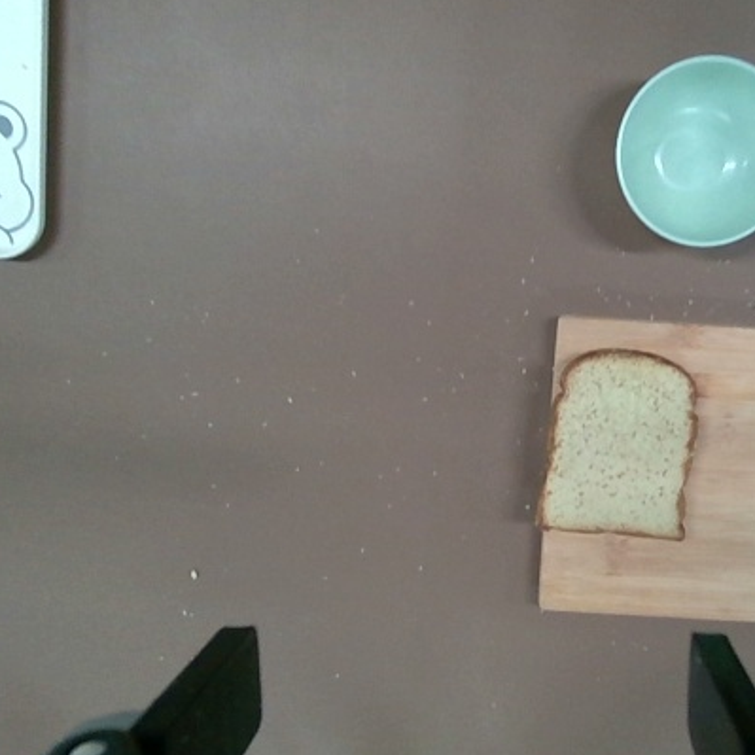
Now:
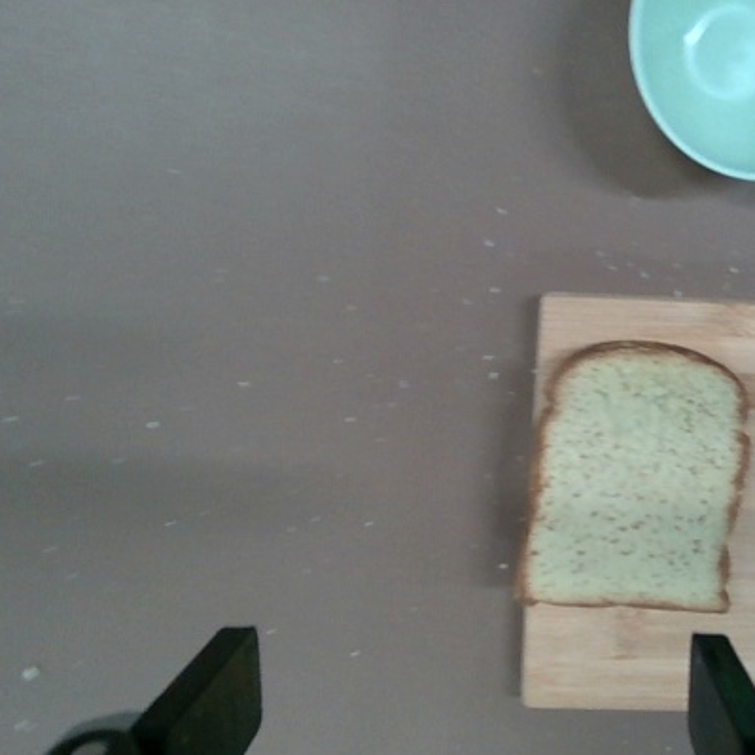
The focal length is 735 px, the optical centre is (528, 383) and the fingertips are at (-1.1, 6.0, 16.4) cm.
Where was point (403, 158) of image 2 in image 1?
[467, 223]
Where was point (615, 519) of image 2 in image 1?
[605, 470]
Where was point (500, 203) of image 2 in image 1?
[532, 254]
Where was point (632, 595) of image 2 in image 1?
[617, 525]
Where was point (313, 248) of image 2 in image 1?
[404, 283]
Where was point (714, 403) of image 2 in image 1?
[673, 392]
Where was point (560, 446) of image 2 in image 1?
[568, 418]
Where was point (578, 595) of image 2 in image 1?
[579, 523]
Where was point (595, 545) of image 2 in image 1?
[591, 489]
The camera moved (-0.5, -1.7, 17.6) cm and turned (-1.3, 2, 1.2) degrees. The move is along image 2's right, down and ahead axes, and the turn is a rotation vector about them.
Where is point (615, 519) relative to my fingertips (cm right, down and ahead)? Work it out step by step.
In image 1: (605, 470)
Lens distortion: small
With the camera's turn undone = (605, 470) rotated by (1.3, -2, -1.2) degrees = (581, 452)
Disparity in y = 452 - 519 = -67 px
Pixels from centre = 452 - 383 = 69 px
Depth = (focal length × move down - pixels from centre × move ahead) / disparity = (735 × (-1.7) - 69 × 17.6) / (-67) = (-1249.5 - 1214.4) / (-67) = -2463.9 / (-67) = 36.8 cm
Right of the camera = (x - centre x) × depth / focal length = (615 - 528) × 36.8 / 735 = 4.4 cm
Down from the camera = (y - centre y) × depth / focal length = (519 - 383) × 36.8 / 735 = 6.8 cm
Offset = (right, down, depth) - fingertips = (4.4, 6.8, 36.8) - (-1.1, 6.0, 16.4) = (5.5, 0.8, 20.4) cm
Would the fingertips close on that exact spot? no
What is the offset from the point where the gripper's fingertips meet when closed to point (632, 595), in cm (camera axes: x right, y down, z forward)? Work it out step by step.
In image 1: (617, 525)
Lens distortion: small
With the camera's turn undone = (617, 525) rotated by (1.3, -2, -1.2) degrees = (594, 506)
Disparity in y = 506 - 595 = -89 px
Pixels from centre = 506 - 383 = 123 px
Depth = (focal length × move down - pixels from centre × move ahead) / disparity = (735 × (-1.7) - 123 × 17.6) / (-89) = (-1249.5 - 2164.8) / (-89) = -3414.3 / (-89) = 38.4 cm
Right of the camera = (x - centre x) × depth / focal length = (632 - 528) × 38.4 / 735 = 5.4 cm
Down from the camera = (y - centre y) × depth / focal length = (595 - 383) × 38.4 / 735 = 11.1 cm
Offset = (right, down, depth) - fingertips = (5.4, 11.1, 38.4) - (-1.1, 6.0, 16.4) = (6.5, 5.1, 22.0) cm
Would the fingertips close on that exact spot? no
